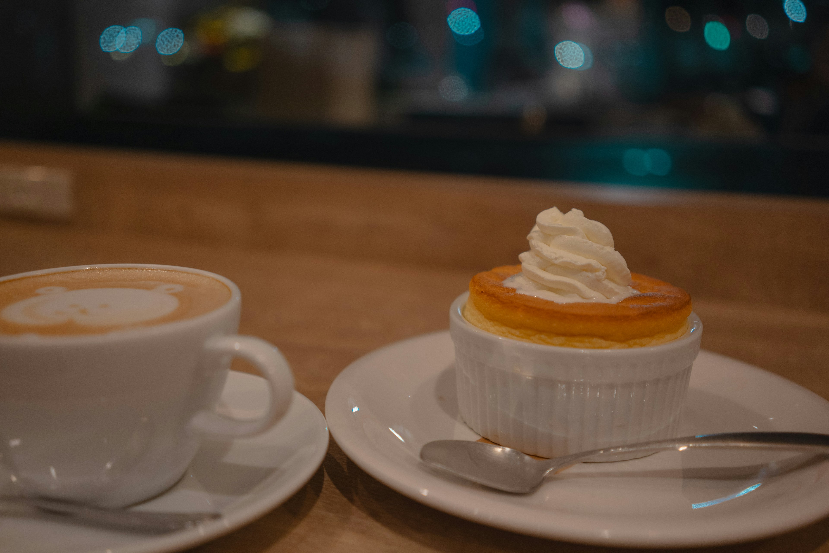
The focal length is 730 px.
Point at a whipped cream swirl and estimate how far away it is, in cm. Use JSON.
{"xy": [572, 260], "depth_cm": 29.2}
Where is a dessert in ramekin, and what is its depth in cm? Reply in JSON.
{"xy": [571, 347], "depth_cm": 27.3}
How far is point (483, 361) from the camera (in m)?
0.287
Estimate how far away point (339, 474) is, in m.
0.260
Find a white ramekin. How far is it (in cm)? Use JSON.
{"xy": [569, 389], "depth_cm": 27.3}
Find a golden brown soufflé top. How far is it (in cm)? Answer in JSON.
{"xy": [576, 299], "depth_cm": 28.7}
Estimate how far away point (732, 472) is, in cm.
25.9
